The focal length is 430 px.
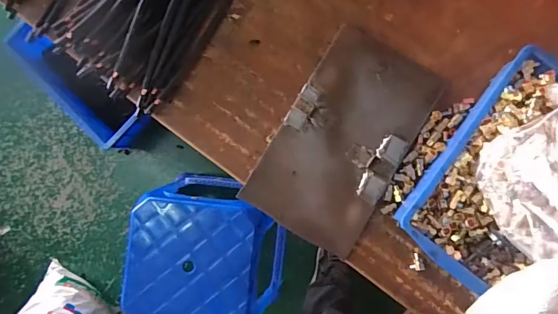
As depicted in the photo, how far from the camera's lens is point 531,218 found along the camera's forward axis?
1.419ft

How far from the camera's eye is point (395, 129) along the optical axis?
24.12 inches

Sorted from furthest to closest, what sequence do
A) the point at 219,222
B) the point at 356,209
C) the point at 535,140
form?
the point at 219,222 > the point at 356,209 > the point at 535,140

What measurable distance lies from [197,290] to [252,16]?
0.61m

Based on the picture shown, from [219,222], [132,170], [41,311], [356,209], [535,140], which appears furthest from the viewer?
[132,170]

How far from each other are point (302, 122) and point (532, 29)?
36.5 cm

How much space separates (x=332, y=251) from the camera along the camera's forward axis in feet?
2.04

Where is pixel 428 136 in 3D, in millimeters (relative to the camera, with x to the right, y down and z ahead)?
(215, -30, 617)

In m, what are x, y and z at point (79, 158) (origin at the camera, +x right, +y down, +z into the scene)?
(-0.694, 0.005, 1.484)

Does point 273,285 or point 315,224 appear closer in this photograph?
point 315,224

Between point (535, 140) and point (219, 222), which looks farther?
point (219, 222)

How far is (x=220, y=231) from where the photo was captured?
0.96 m

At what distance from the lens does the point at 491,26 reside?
626 mm

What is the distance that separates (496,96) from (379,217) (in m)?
0.23

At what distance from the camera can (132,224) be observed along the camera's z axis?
0.97 m

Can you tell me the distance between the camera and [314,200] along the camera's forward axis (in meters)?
0.62

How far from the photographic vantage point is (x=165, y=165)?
4.745 ft

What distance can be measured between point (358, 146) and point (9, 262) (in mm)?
1432

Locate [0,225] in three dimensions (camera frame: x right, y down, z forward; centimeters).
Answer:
(-97.4, 23.9, 149.3)

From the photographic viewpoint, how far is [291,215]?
2.032 feet

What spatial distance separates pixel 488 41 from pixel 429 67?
89 mm

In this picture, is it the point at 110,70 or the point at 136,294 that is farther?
the point at 136,294

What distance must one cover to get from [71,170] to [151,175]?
0.28 metres
